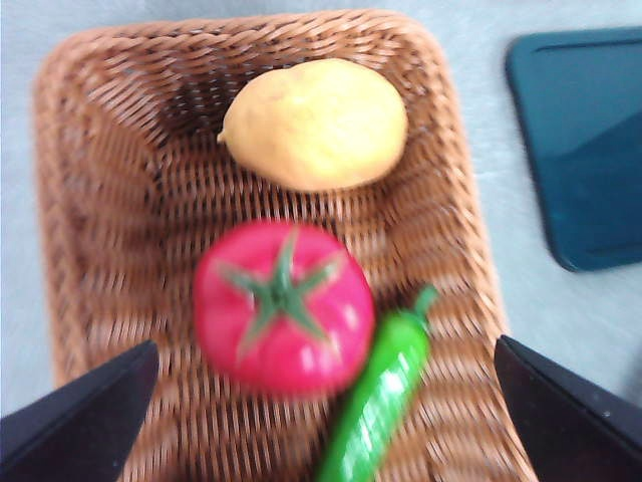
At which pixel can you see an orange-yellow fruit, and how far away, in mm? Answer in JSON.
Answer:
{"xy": [316, 123], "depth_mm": 210}

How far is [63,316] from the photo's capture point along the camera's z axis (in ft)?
0.626

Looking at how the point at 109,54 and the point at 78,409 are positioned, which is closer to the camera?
the point at 78,409

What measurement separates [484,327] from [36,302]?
233mm

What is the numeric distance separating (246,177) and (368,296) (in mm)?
107

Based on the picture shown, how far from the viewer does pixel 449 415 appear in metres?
0.236

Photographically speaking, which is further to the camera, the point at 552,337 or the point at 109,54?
the point at 552,337

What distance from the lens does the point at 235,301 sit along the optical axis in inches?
7.35

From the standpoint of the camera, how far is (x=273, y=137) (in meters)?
0.211

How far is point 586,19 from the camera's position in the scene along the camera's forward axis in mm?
330

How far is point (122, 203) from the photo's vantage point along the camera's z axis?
0.750 feet

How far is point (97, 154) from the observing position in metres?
0.218

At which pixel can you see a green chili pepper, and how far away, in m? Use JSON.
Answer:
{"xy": [381, 397], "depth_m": 0.225}

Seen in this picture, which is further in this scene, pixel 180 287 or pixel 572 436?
pixel 180 287

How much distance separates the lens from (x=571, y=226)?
0.972ft

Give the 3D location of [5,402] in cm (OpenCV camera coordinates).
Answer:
(-16.8, 8.3, 23.7)

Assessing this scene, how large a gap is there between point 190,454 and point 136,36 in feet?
0.682

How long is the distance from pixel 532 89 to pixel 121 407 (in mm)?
307

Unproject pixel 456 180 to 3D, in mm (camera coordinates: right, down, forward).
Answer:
(64, -31, 227)
